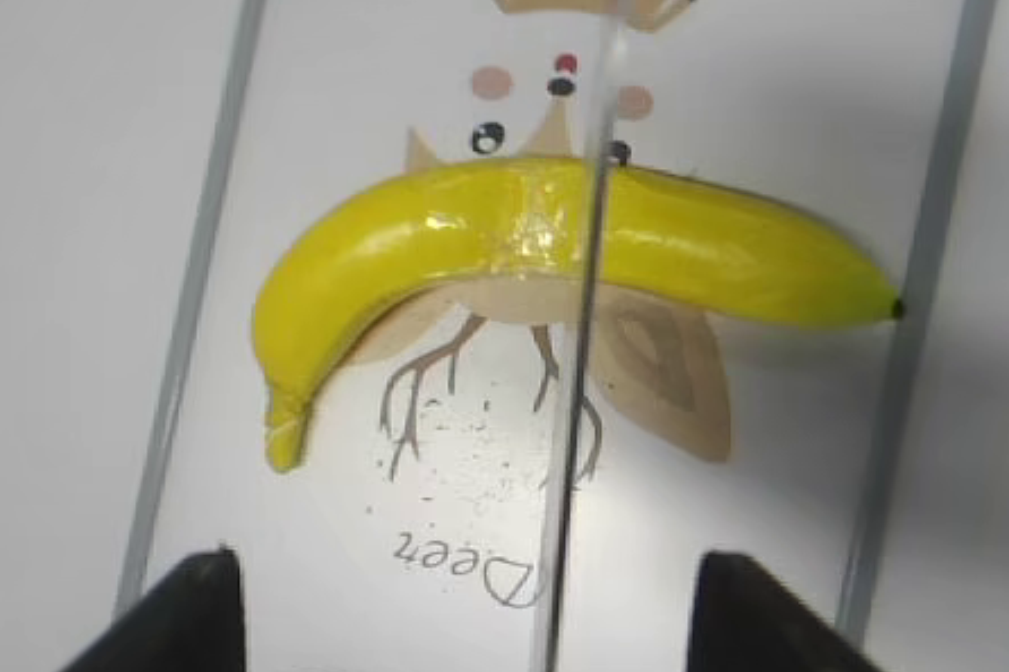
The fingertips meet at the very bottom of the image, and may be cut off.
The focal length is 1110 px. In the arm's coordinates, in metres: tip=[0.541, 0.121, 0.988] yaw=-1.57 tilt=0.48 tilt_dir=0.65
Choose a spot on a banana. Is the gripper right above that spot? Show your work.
Banana: pixel (394, 250)
Spot straight below the gripper: (668, 471)
Error right in the image ≈ -0.072 m
Error up in the image ≈ 0.062 m
Image right, in the arm's axes = (cos(yaw), sin(yaw)) = (cos(-1.57), sin(-1.57)) = (0.001, -1.000)
Image up, in the arm's axes = (-sin(yaw), cos(yaw)) = (1.000, 0.001)
Move = error right × image right + error up × image up = -0.072 × (0.001, -1.000) + 0.062 × (1.000, 0.001) = (0.062, 0.072) m
New position = tip + move = (0.541, 0.121) + (0.062, 0.072) = (0.603, 0.193) m
Distance to move = √(0.062² + 0.072²) = 0.095 m
Lined up (within 0.02 m)? 0.095 ≥ 0.02, so no
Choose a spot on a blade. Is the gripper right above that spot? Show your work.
Blade: pixel (566, 460)
Spot straight below the gripper: (668, 471)
Error right in the image ≈ -0.029 m
Error up in the image ≈ 0.002 m
Image right, in the arm's axes = (cos(yaw), sin(yaw)) = (cos(-1.57), sin(-1.57)) = (0.001, -1.000)
Image up, in the arm's axes = (-sin(yaw), cos(yaw)) = (1.000, 0.001)
Move = error right × image right + error up × image up = -0.029 × (0.001, -1.000) + 0.002 × (1.000, 0.001) = (0.002, 0.029) m
New position = tip + move = (0.541, 0.121) + (0.002, 0.029) = (0.543, 0.150) m
Distance to move = √(0.002² + 0.029²) = 0.029 m
Lined up (within 0.02 m)? 0.029 ≥ 0.02, so no
